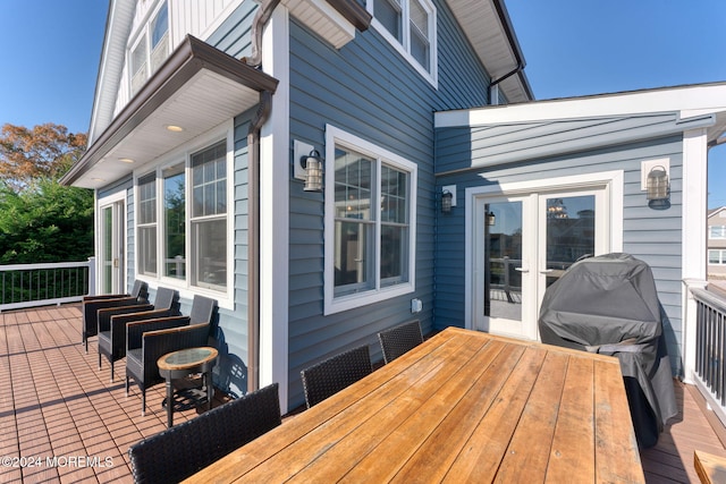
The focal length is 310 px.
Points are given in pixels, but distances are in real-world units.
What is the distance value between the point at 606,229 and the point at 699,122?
1.24m

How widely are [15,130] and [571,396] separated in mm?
20851

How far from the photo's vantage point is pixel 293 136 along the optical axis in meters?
2.57

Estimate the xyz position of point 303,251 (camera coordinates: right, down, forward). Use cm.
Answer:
(-52, 8, 267)

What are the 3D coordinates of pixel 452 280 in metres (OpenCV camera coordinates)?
(1.35, 0.59, 4.65)

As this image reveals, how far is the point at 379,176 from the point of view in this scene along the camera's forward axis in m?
3.66

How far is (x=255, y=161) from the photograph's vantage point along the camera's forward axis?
8.08 feet

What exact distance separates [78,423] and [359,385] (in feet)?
8.16

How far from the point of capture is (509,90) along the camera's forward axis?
325 inches

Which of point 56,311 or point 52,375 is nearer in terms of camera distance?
point 52,375

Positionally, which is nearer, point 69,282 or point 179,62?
point 179,62

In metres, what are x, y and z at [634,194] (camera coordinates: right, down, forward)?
(2.96, -0.52, 3.34)

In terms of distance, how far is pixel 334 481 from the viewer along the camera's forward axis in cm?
90

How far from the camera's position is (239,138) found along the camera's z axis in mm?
2742

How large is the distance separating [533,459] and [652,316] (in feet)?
6.19

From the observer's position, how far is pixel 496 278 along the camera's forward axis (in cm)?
432

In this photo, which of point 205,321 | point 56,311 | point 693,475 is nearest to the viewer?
point 693,475

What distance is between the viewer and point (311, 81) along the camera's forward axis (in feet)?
8.91

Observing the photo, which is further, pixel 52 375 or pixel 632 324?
pixel 52 375

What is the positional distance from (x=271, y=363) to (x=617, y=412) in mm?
2115

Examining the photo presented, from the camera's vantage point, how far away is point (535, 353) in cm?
199

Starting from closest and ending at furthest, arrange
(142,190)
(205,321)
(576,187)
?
(205,321) → (576,187) → (142,190)

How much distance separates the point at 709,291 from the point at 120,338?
570 cm
